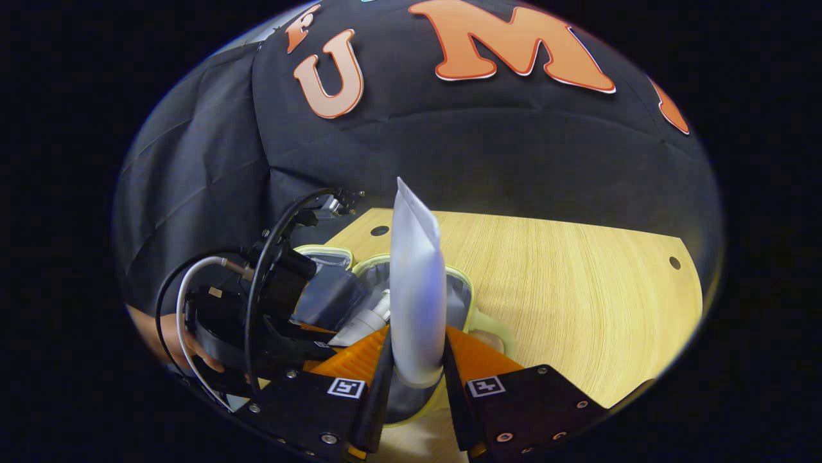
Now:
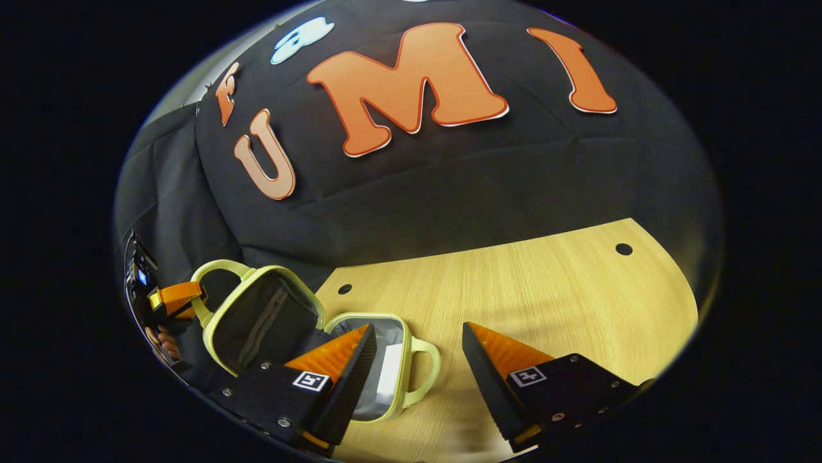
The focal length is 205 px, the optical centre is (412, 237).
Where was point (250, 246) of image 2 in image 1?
[280, 169]
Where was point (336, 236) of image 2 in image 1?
[389, 170]
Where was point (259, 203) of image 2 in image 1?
[305, 122]
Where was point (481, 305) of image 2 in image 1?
[550, 280]
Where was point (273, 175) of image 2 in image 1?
[335, 91]
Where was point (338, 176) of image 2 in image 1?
[418, 96]
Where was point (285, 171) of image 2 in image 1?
[352, 86]
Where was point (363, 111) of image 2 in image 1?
[469, 43]
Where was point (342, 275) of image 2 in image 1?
[378, 216]
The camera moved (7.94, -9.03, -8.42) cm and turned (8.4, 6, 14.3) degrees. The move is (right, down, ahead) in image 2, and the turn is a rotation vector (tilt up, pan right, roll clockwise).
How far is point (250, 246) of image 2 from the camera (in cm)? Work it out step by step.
Same point in image 1: (280, 169)
Lens distortion: too large to triangulate
Estimated depth ≈ 65.6 cm
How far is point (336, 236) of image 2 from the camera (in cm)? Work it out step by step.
Same point in image 1: (389, 170)
Lens distortion: too large to triangulate
Estimated depth ≈ 58.5 cm
